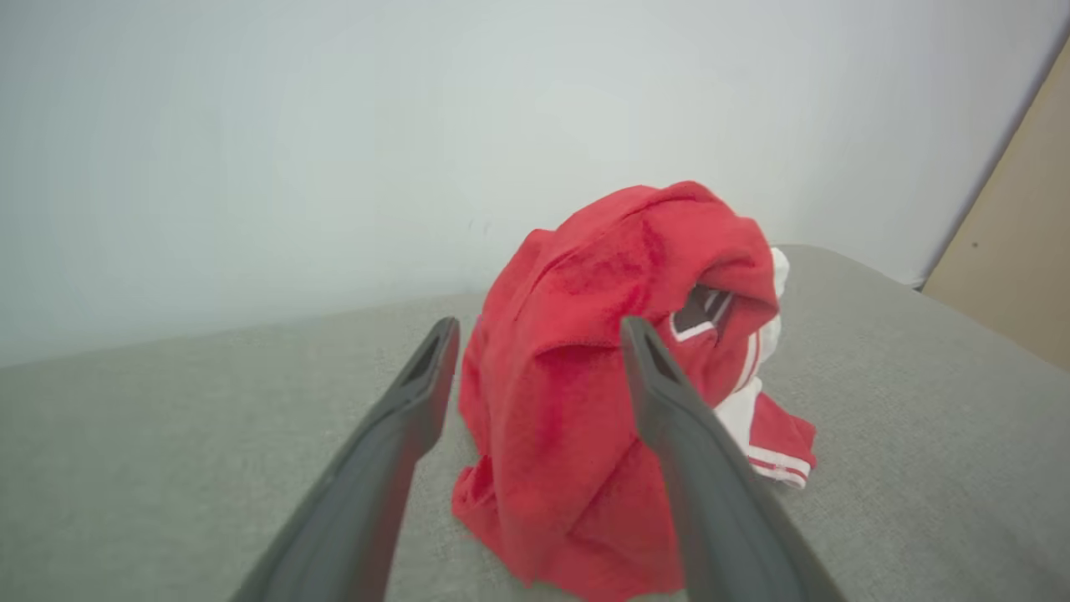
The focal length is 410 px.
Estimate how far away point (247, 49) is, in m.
0.372
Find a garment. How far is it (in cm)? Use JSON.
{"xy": [558, 496], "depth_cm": 15.1}
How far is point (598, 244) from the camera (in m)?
0.155
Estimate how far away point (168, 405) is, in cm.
24.1
